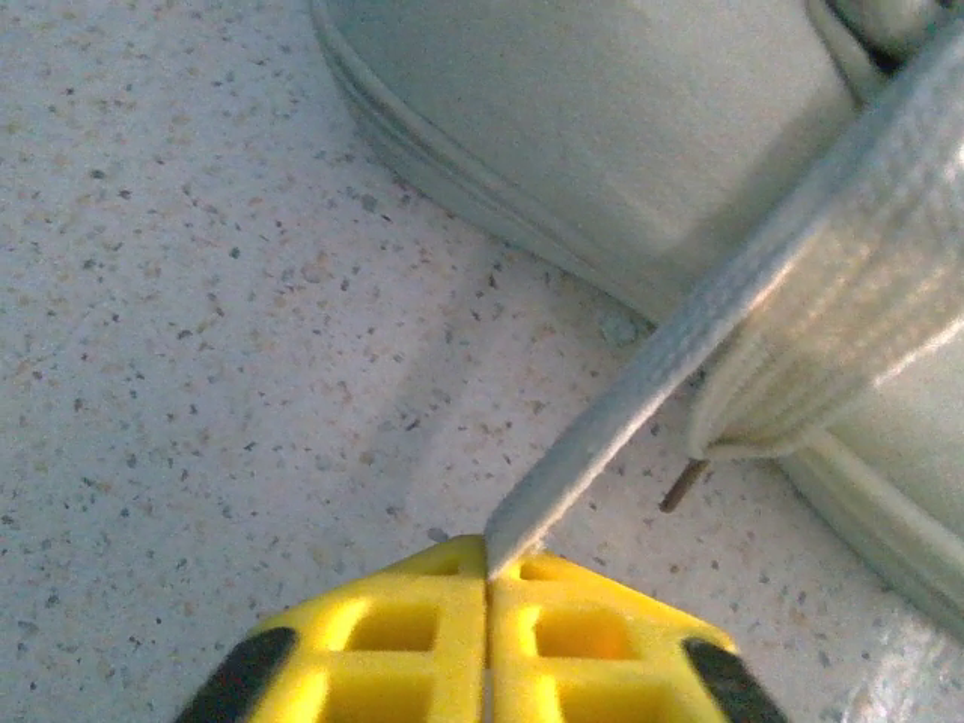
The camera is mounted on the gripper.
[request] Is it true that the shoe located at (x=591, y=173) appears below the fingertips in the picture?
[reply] no
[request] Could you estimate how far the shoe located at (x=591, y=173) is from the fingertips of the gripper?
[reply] around 2.6 in
